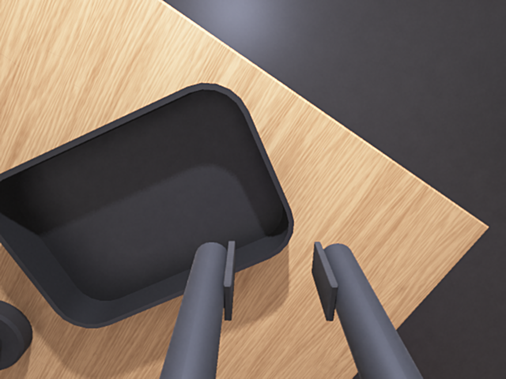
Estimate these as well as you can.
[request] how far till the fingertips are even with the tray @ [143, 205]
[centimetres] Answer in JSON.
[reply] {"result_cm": 20.4}
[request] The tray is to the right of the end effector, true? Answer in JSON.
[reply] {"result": false}
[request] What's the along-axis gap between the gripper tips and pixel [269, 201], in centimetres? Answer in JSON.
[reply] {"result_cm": 21.1}
